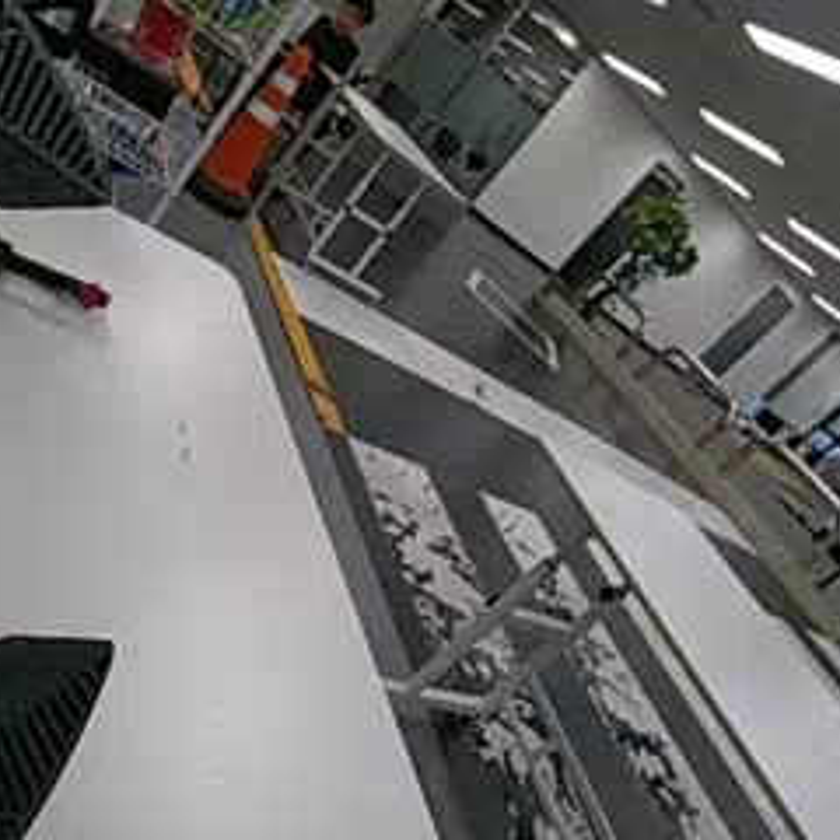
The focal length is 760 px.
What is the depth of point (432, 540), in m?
2.526
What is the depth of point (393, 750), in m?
0.537
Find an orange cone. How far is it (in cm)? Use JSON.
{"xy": [232, 166], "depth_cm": 340.4}
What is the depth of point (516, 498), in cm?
332.7
